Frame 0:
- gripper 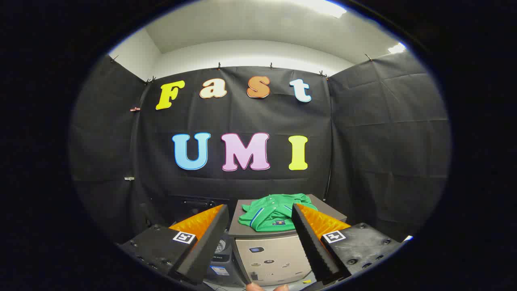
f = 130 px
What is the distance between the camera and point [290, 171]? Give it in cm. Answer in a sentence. I'd say 100.4 centimeters.
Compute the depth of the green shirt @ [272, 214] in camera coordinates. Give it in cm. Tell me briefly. 39.6 centimeters, roughly.
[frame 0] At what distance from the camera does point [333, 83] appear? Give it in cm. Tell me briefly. Close to 100.3 centimeters.
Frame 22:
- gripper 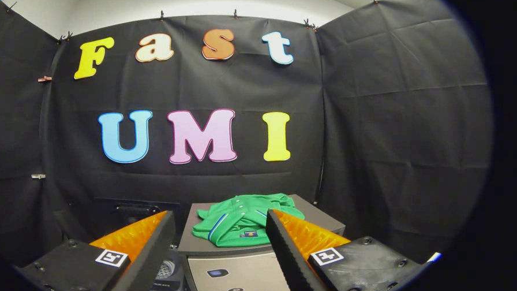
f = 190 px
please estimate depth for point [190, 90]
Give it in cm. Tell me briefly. Maybe 91.9 centimeters.
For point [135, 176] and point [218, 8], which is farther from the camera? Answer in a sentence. I'd go with point [218, 8].
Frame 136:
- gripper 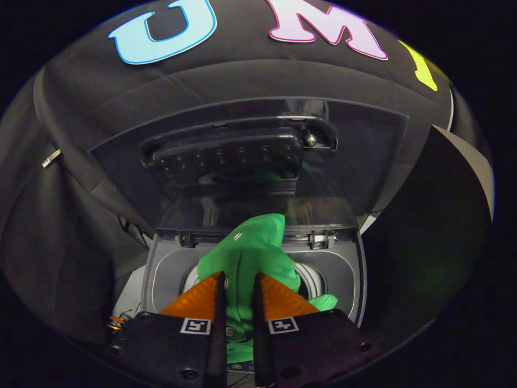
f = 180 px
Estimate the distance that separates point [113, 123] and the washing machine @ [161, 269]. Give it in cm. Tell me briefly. Estimated: 52.5 centimeters.
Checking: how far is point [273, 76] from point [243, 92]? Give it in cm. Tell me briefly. Estimated: 9.3 centimeters.
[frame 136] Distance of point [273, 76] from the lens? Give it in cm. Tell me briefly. Approximately 33.9 centimeters.
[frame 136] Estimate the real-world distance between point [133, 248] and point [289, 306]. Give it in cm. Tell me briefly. 122.2 centimeters
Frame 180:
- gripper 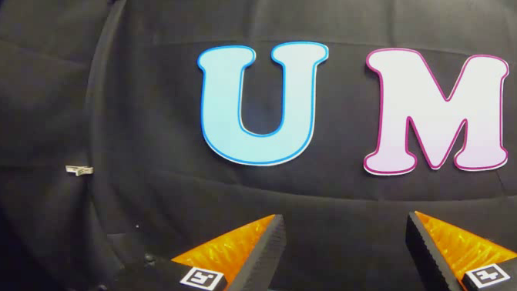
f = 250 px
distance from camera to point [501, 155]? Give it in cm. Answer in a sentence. I'd say 36.7 centimeters.
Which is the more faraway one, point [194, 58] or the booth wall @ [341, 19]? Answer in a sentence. My answer is point [194, 58].
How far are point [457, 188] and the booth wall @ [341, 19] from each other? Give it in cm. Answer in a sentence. It comes to 52.1 centimeters.
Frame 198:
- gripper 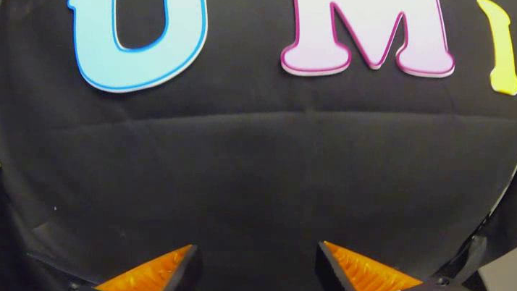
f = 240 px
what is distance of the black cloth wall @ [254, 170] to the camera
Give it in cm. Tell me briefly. Roughly 42.1 centimeters.
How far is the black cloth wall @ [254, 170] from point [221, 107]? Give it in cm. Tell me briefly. Somewhere around 13.9 centimeters.
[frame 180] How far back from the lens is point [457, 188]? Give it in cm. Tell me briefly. Maybe 41.7 centimeters.
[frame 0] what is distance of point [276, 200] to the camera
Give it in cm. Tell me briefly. Approximately 49.4 centimeters.
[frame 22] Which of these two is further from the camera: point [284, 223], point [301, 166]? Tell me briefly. Probably point [301, 166].
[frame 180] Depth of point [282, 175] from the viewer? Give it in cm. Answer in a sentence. It's about 55.0 centimeters away.
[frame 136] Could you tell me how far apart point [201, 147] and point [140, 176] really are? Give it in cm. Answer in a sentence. That's roughly 10.4 centimeters.
